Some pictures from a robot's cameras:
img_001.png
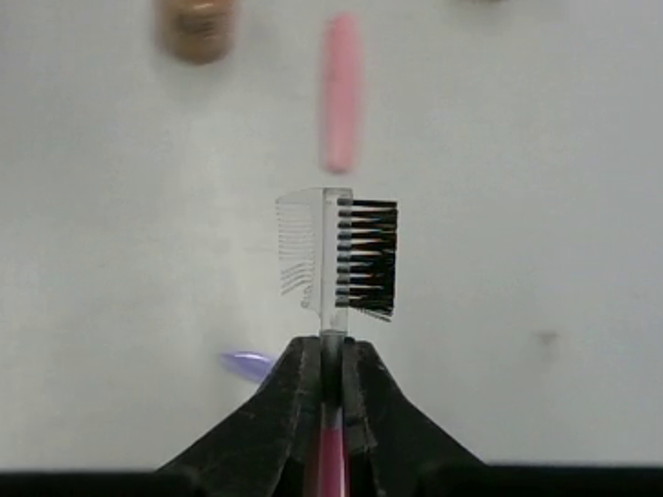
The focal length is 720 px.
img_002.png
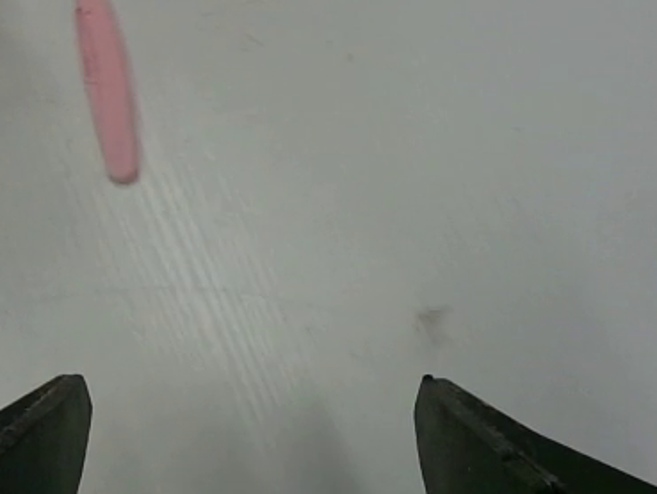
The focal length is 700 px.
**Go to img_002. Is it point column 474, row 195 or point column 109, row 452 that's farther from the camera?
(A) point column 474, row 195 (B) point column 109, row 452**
A

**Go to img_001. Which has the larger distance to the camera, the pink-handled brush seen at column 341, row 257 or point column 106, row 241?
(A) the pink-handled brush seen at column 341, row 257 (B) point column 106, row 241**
B

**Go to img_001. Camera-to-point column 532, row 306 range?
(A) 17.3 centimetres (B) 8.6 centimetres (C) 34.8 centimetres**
C

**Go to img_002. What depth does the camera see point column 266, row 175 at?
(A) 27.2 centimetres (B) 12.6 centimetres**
A

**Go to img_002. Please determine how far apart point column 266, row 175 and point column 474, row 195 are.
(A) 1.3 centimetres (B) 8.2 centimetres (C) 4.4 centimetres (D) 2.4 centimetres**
B

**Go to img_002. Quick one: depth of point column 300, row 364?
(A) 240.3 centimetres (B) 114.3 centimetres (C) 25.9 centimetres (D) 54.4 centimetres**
C

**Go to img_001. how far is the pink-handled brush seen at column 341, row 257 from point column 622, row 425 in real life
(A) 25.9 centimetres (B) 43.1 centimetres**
A

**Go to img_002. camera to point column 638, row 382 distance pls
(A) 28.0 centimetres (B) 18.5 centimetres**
A

